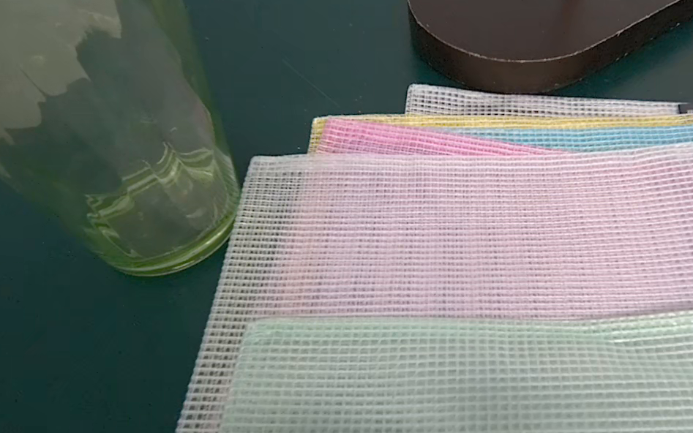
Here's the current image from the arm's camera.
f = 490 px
> Depth check: which is nearer the camera, the spot at pixel (669, 9) or the spot at pixel (622, 329)? Reply in plain English.
Comparing the spot at pixel (669, 9) and the spot at pixel (622, 329), the smaller distance from the camera belongs to the spot at pixel (622, 329).
> dist the spot at pixel (85, 271) to the spot at pixel (622, 329)? Reply in plain English.
The segment joining the spot at pixel (85, 271) and the spot at pixel (622, 329) has a length of 20.2 centimetres.
> Estimate the true distance between the spot at pixel (361, 332) and the spot at pixel (266, 135). Reply in plain English.
As the crow flies, the spot at pixel (361, 332) to the spot at pixel (266, 135) is 11.5 centimetres.
> Work out how far the spot at pixel (476, 185) is from the spot at pixel (669, 9). Reply in plain English.
A straight line from the spot at pixel (476, 185) to the spot at pixel (669, 9) would be 15.6 centimetres long.
> Along the viewing direction, how far away is the spot at pixel (85, 271)? Reply in plain English.
The depth of the spot at pixel (85, 271) is 21.7 centimetres.
> which one is more distant the spot at pixel (361, 332) or the spot at pixel (476, 185)
Reply in plain English.
Between the spot at pixel (361, 332) and the spot at pixel (476, 185), the greater distance from the camera belongs to the spot at pixel (476, 185).
> what depth is the spot at pixel (266, 135) at
Reply in plain English.
The camera is separated from the spot at pixel (266, 135) by 24.9 centimetres.
